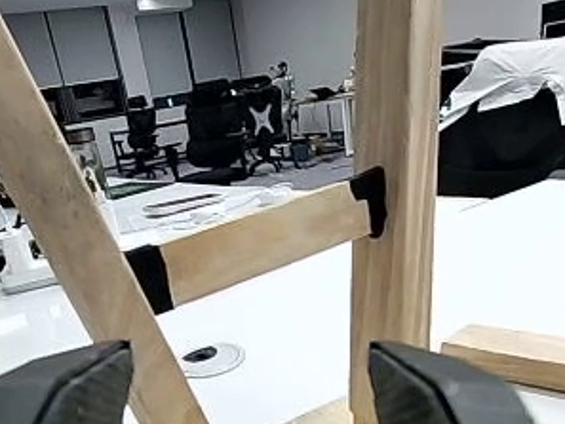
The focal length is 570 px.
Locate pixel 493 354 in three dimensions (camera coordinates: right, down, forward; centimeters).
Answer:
(13.0, 8.8, 35.5)

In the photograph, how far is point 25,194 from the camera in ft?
0.558

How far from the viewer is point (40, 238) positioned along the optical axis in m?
0.173

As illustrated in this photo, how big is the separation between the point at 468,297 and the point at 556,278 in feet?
0.250

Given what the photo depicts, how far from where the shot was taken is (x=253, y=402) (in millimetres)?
365

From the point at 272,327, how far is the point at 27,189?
0.340m

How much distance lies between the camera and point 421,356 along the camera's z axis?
86 millimetres

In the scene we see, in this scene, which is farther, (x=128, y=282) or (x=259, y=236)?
(x=259, y=236)

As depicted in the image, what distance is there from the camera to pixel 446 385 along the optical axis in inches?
2.88

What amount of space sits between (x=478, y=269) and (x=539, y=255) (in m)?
0.060

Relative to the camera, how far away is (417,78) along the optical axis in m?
0.246

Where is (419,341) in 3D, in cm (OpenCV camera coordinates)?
(5.9, 5.6, 24.7)

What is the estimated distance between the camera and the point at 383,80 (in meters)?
0.252

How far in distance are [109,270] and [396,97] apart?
0.136 metres

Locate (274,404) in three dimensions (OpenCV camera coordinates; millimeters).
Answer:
(-4, 124, 359)

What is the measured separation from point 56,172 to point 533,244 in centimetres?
53.0

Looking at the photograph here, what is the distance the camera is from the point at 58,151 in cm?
17.3

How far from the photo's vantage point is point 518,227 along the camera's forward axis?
2.180 ft

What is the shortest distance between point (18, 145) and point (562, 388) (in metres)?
0.309
